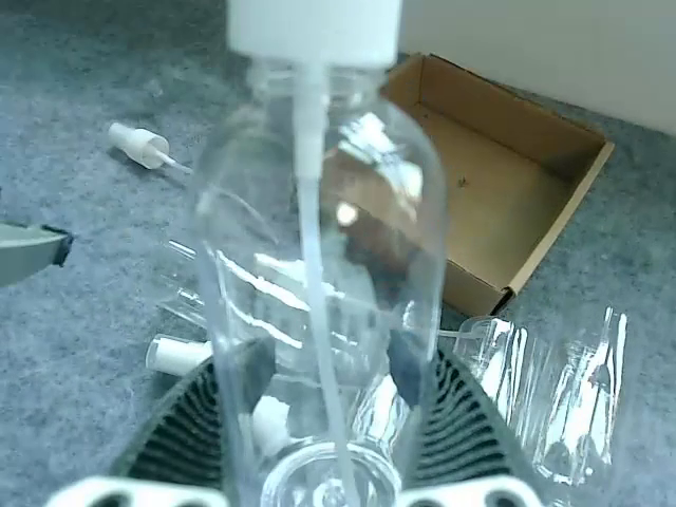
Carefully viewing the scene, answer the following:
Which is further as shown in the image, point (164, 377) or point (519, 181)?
point (519, 181)

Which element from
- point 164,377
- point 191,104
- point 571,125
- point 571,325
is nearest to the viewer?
point 164,377

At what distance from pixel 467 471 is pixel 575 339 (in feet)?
0.730

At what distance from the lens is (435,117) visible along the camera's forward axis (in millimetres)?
388

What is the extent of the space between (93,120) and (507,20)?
0.332m

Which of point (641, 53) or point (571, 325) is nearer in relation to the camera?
point (571, 325)

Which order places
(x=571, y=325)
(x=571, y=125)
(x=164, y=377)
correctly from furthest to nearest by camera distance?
(x=571, y=125)
(x=571, y=325)
(x=164, y=377)

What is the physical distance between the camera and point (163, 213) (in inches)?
12.13

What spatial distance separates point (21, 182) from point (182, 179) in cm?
10.2

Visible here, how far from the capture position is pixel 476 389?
0.314 feet

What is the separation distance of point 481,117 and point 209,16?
28.2cm

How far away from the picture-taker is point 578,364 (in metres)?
0.265

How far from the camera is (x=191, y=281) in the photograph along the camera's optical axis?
10.96 inches

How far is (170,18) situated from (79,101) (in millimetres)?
141

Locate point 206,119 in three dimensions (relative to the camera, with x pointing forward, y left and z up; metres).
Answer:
(0.369, 0.111, 0.104)

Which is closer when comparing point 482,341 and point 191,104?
point 482,341

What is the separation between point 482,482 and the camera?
0.074 meters

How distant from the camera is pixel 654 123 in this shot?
39.7 cm

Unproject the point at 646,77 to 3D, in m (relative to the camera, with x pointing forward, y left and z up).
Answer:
(0.373, -0.233, 0.138)

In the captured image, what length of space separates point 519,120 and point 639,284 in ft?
0.460

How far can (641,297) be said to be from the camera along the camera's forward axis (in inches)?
11.66

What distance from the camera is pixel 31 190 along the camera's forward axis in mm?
311

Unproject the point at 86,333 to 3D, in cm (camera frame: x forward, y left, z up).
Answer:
(25.5, 14.0, -4.2)
